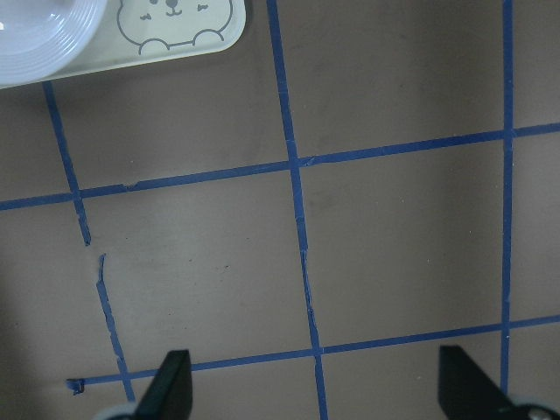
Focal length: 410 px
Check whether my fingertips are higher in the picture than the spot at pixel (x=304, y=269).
no

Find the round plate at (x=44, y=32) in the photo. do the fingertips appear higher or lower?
lower

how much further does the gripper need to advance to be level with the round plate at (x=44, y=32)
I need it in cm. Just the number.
27.2

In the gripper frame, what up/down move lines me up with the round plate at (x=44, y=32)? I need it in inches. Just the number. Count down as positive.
-8.2

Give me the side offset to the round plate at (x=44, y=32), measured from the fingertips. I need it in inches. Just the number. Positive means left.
+10.0

